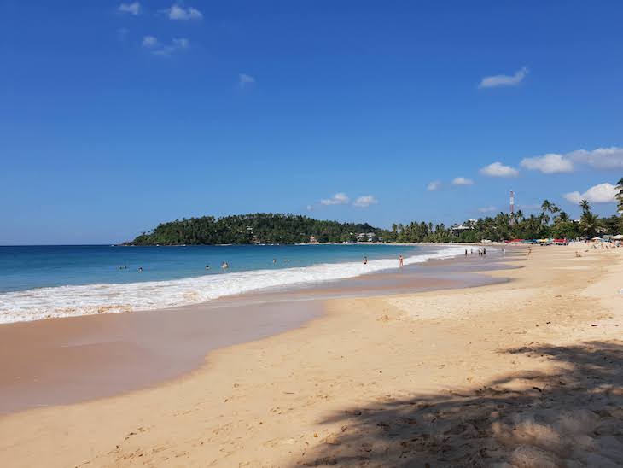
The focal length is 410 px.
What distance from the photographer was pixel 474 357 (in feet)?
25.4

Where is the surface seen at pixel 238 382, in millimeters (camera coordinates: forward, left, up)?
(7445, 1336, -2712)

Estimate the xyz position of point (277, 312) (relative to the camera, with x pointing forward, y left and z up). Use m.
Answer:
(15.48, 1.28, -3.01)

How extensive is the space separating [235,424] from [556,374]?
4.79 meters

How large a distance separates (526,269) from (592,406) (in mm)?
34019

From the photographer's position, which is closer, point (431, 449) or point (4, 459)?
point (431, 449)

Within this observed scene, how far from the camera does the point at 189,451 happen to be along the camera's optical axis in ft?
15.6

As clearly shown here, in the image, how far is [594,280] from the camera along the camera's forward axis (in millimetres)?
22078

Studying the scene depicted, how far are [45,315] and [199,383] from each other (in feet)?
36.7

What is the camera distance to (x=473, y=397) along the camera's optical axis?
5.49 meters

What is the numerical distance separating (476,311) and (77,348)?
11905 millimetres

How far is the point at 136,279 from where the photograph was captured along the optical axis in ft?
109

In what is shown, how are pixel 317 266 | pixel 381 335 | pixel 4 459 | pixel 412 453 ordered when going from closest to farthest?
pixel 412 453 → pixel 4 459 → pixel 381 335 → pixel 317 266

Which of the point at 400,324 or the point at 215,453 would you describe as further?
the point at 400,324

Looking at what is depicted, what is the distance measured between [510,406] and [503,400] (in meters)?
0.33

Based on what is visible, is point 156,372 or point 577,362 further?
point 156,372

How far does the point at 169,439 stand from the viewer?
17.0 feet

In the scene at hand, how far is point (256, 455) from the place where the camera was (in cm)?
444

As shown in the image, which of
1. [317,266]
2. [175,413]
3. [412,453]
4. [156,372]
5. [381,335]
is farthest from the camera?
[317,266]

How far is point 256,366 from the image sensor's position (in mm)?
8414

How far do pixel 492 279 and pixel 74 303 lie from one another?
2469 centimetres

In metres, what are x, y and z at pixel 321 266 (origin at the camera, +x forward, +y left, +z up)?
(48.94, -1.18, -3.85)

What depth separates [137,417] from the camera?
6062 millimetres
